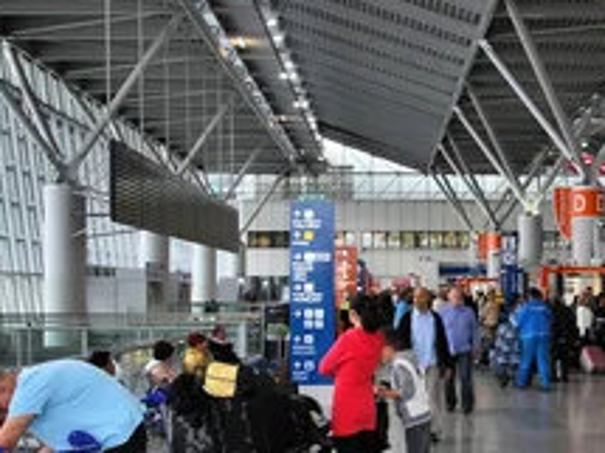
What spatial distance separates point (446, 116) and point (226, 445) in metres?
39.0

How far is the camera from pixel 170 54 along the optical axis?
41.4 meters

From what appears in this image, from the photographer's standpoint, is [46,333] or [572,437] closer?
[572,437]

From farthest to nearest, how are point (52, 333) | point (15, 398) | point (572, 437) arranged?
1. point (52, 333)
2. point (572, 437)
3. point (15, 398)

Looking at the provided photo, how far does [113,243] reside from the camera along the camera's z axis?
59537 mm

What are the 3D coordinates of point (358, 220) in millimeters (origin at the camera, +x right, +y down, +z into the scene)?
(3278, -319, 75347)

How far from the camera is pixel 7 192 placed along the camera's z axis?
1565 inches

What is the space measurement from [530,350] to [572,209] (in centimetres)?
1741

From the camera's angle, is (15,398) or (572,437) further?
(572,437)

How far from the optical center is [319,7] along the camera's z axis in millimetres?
32406

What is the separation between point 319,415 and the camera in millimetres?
10099

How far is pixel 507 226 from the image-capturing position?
75.0 m

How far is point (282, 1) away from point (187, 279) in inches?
1128

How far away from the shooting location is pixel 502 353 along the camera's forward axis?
864 inches

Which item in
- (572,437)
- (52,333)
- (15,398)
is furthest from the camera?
(52,333)

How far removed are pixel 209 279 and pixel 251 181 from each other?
12.7 meters

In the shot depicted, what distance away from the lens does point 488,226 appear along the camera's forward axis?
7249cm

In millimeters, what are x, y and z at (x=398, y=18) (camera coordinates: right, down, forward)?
(2378, -5125, 32345)

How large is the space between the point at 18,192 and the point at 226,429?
33667mm

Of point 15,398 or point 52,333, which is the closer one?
point 15,398

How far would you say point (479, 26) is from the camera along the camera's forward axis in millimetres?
30357

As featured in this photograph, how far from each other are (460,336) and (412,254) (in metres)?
58.4

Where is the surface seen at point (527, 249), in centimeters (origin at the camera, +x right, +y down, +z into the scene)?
(1018, 101, 5846)
